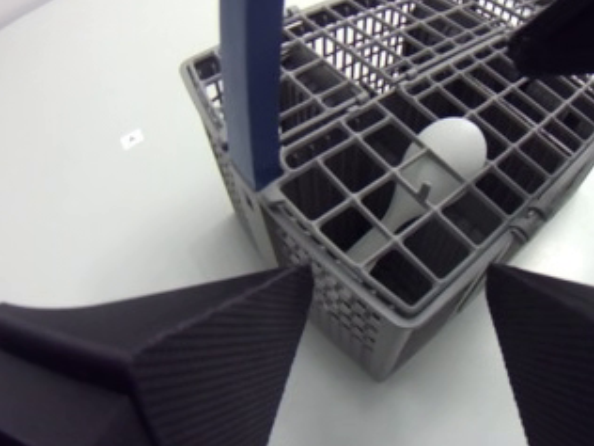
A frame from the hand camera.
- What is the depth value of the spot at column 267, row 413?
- ~8.9cm
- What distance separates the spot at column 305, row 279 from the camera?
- ~10.5cm
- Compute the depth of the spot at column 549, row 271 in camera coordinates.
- ~23.4cm
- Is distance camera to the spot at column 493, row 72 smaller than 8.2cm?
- No
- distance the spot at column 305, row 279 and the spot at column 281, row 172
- ~4.5cm
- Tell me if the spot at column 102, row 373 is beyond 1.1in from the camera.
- Yes
